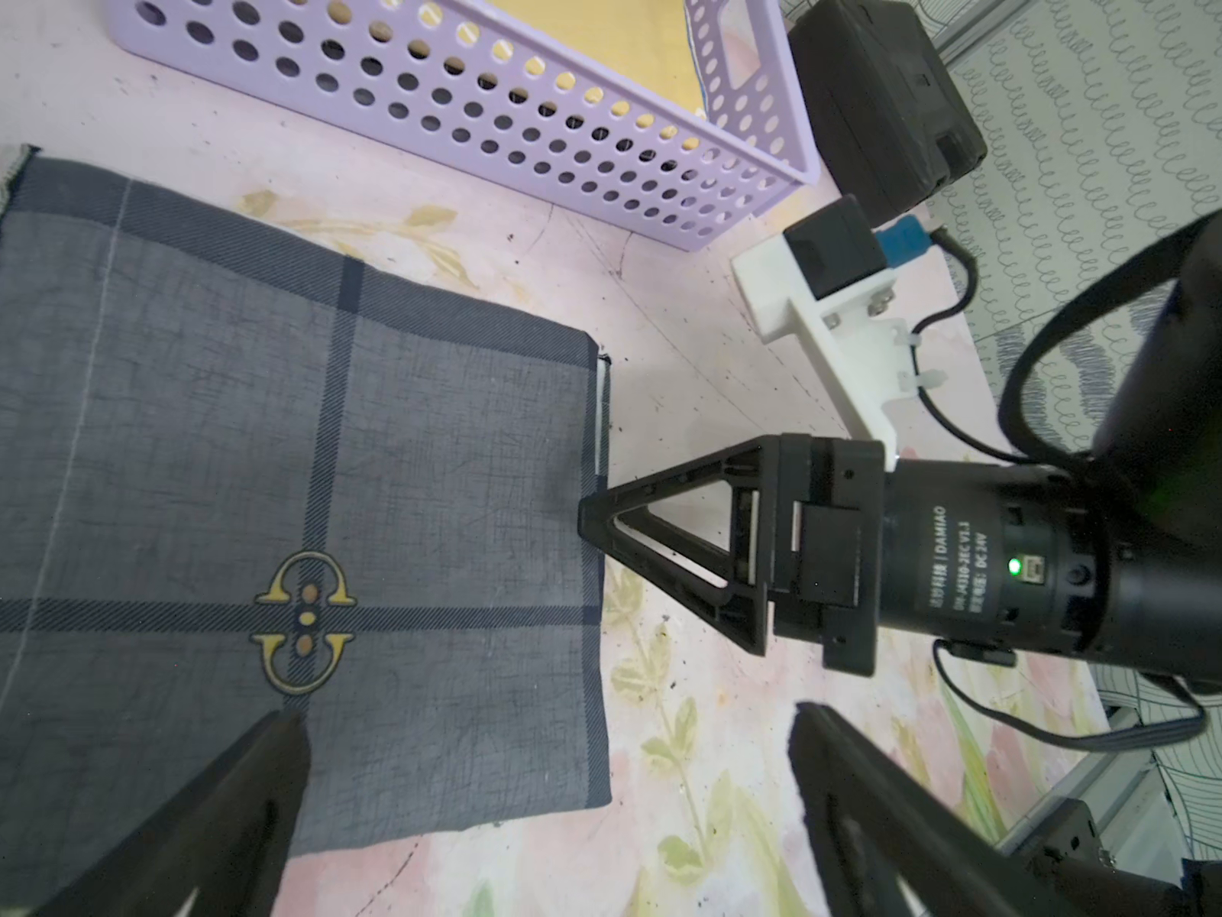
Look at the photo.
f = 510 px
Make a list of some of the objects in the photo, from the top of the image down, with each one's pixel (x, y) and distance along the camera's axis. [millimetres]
- purple plastic basket: [467, 85], 215 mm
- black plastic box: [889, 123], 439 mm

